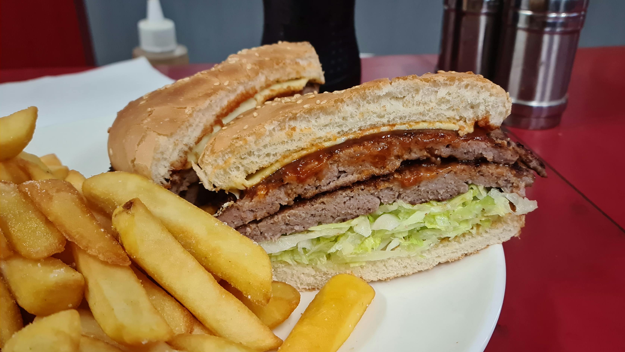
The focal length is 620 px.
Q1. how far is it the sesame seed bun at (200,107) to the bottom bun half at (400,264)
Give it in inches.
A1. Around 3.8 in, point to point.

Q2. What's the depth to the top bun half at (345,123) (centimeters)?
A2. About 21.2 cm.

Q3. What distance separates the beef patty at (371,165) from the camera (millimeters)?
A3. I'd say 220 mm.

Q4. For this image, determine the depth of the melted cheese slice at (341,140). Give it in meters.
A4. That's 0.217 m.

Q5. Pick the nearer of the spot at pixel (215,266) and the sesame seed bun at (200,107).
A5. The nearer one is the spot at pixel (215,266).

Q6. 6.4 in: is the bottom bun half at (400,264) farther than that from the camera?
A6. yes

